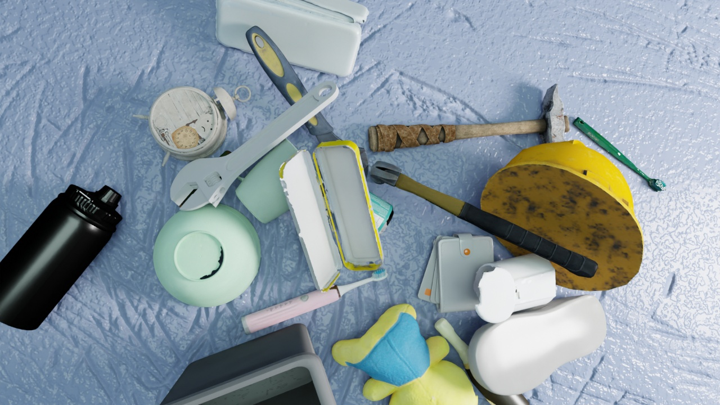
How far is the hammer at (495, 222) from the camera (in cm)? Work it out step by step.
Edges: (370, 167), (596, 272)
True size across the view ≈ 34.4 cm
Size in the image = √((596 - 370)² + (272 - 167)²) = 249 px
Focal length ≈ 520 px
Depth = focal length · true size / size in the image = 520 · 34.4 / 249 = 71.8 cm
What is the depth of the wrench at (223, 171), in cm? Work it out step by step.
Edges: (182, 210), (326, 81)
True size across the view ≈ 26.8 cm
Size in the image = √((326 - 182)² + (210 - 81)²) = 193 px
Depth = focal length · true size / size in the image = 520 · 26.8 / 193 = 72.2 cm
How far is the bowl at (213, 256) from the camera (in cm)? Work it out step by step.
Edges: (152, 256), (260, 256)
True size across the view ≈ 14.9 cm
Size in the image = 260 - 152 = 108 px
Depth = focal length · true size / size in the image = 520 · 14.9 / 108 = 71.7 cm
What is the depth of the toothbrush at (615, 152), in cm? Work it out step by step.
Edges: (573, 120), (664, 190)
True size across the view ≈ 18.7 cm
Size in the image = √((664 - 573)² + (190 - 120)²) = 115 px
Depth = focal length · true size / size in the image = 520 · 18.7 / 115 = 84.6 cm
